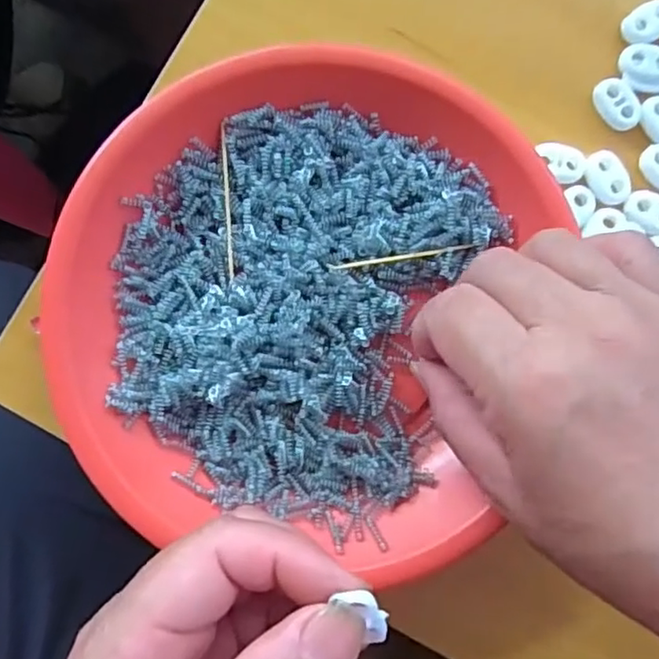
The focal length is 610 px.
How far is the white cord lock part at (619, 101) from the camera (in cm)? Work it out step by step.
Endpoints: (600, 82), (634, 127)
Real size ≈ 2.3 cm
Size in the image = √((634 − 600)² + (127 − 82)²) = 56 px
Distance = focal length × real size ÷ size in the image = 610 × 2.3 ÷ 56 = 25.1 cm
